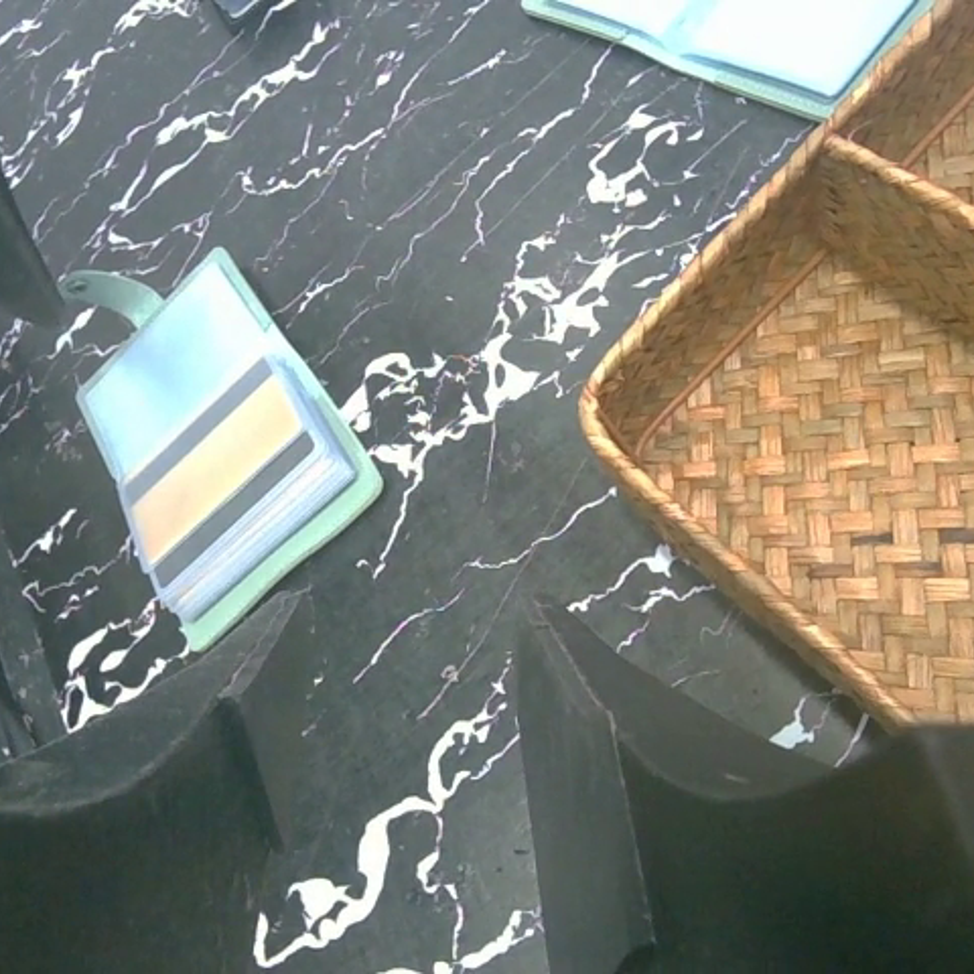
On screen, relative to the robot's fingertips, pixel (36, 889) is lower.
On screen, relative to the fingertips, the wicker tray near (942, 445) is higher.
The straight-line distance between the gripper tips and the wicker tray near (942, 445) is 7.4 inches.
